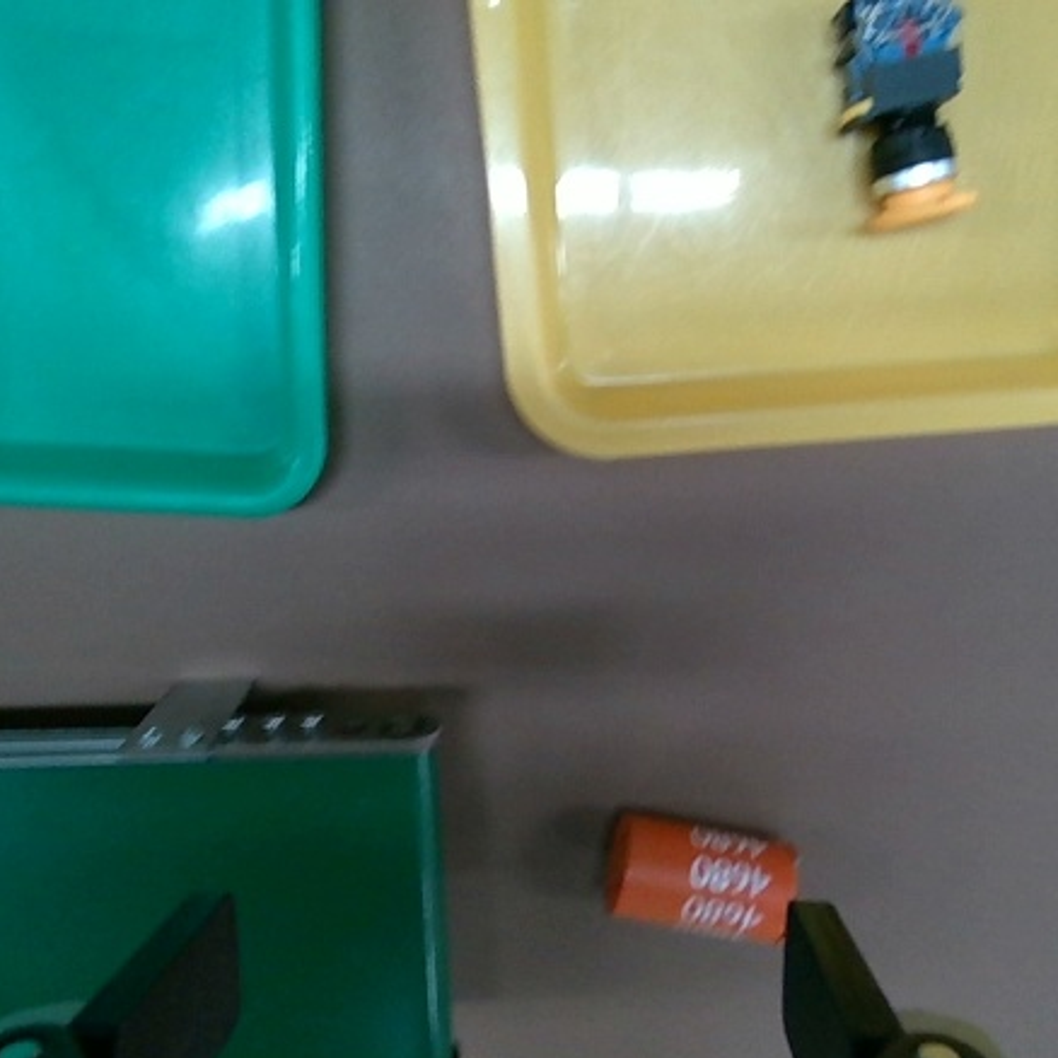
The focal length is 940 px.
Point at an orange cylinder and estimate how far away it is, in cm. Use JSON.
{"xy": [684, 875], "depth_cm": 40.1}
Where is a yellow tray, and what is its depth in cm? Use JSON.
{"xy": [701, 300], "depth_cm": 36.6}
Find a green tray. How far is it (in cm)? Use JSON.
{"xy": [61, 199], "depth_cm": 34.1}
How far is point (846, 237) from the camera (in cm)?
36.2
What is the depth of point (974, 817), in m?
0.441
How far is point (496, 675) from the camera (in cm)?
40.7
